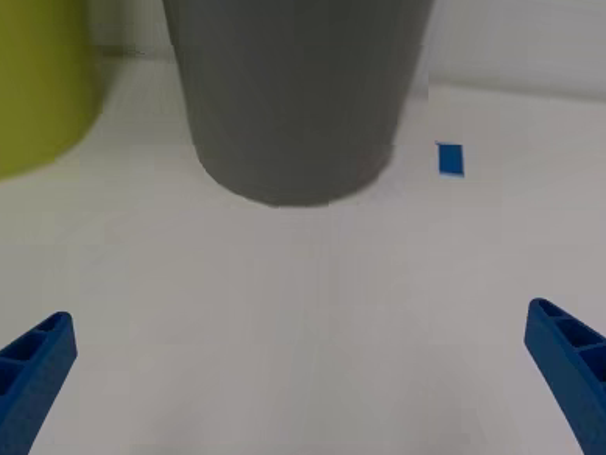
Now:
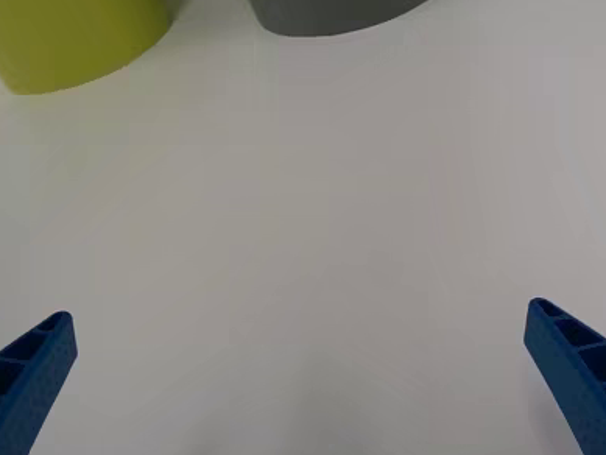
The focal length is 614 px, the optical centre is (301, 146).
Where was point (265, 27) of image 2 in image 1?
[205, 168]
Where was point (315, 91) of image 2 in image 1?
[251, 289]
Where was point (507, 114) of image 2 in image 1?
[430, 390]
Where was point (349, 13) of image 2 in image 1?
[295, 191]
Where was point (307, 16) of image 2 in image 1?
[252, 182]
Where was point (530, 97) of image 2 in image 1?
[452, 371]
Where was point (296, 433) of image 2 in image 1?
out of view
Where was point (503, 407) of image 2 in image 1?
out of view
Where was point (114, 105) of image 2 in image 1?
[30, 233]
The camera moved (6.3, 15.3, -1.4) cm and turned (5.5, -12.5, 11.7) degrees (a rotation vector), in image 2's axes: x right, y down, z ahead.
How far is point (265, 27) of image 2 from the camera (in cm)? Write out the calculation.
Same point in image 1: (205, 168)
Lens distortion: small
Without the rotation = (205, 168) rotated by (-5.5, 12.5, -11.7) degrees = (351, 232)
Parallax in y = 232 − 27 = 205 px
Pixels from centre = 232 − 146 = 86 px
Depth = (focal length × move down − pixels from centre × move ahead) ÷ parallax = (614 × 15.3 − 86 × (-1.4)) ÷ 205 = (9394.2 − (-120.4)) ÷ 205 = 9514.6 ÷ 205 = 46.4 cm
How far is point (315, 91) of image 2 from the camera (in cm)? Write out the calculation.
Same point in image 1: (251, 289)
Lens distortion: small
Without the rotation = (251, 289) rotated by (-5.5, 12.5, -11.7) degrees = (423, 348)
Parallax in y = 348 − 91 = 257 px
Pixels from centre = 348 − 146 = 202 px
Depth = (focal length × move down − pixels from centre × move ahead) ÷ parallax = (614 × 15.3 − 202 × (-1.4)) ÷ 257 = (9394.2 − (-282.8)) ÷ 257 = 9677 ÷ 257 = 37.7 cm
